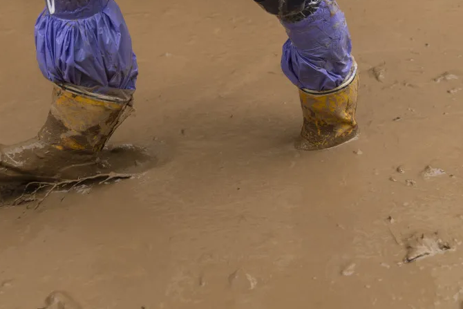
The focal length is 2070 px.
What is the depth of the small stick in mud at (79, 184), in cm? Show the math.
Endpoints: (12, 204), (113, 172)
Actual span ≈ 19.5 cm
Span in the image = √((113 - 12)² + (204 - 172)²) = 106 px
Depth = focal length × actual span / span in the image = 2070 × 19.5 / 106 = 380.8 cm
